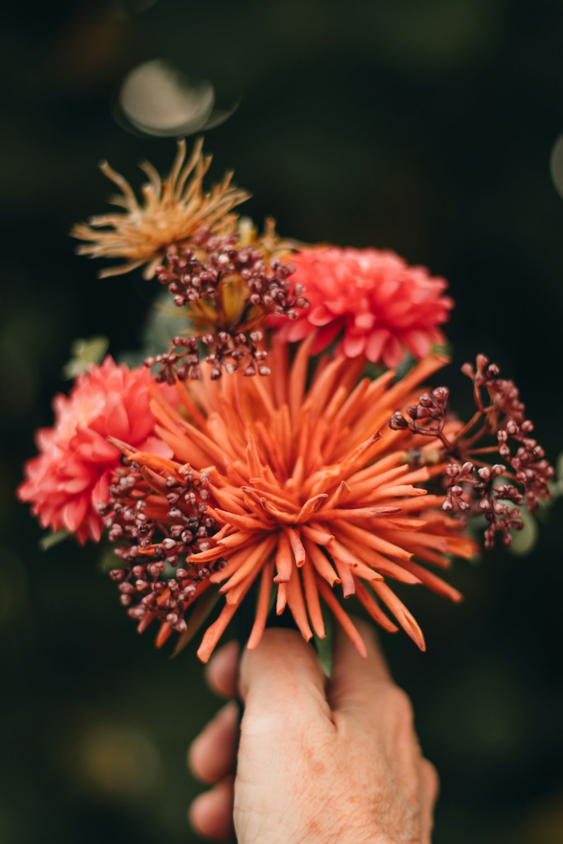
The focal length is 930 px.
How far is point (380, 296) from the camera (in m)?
0.322
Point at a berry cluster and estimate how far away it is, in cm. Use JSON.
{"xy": [470, 450], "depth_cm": 30.9}
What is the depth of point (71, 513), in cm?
30.1
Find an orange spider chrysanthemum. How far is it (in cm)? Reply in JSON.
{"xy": [295, 497], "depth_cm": 29.5}
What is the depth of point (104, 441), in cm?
29.9
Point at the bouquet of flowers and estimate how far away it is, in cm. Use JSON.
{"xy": [276, 428], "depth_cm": 31.2}
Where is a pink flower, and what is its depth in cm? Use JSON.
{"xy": [87, 447], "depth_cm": 29.6}
